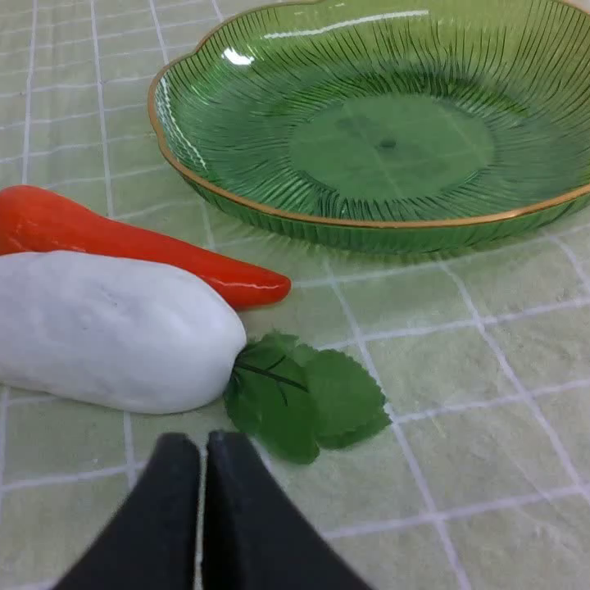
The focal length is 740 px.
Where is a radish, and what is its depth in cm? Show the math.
Position in the image: (104, 330)
Edge pixels: (78, 400), (106, 257)
Span in the image = √((106 − 78)² + (400 − 257)²) = 146 px
True span ≈ 5.4 cm
Depth = focal length × true span / span in the image = 740 × 5.4 / 146 = 27.4 cm
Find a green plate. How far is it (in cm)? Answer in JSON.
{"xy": [388, 125], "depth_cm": 41.4}
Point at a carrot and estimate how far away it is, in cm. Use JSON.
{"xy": [24, 220], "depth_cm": 32.9}
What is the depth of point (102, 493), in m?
0.259
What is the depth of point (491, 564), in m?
0.224
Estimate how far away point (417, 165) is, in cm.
38.2
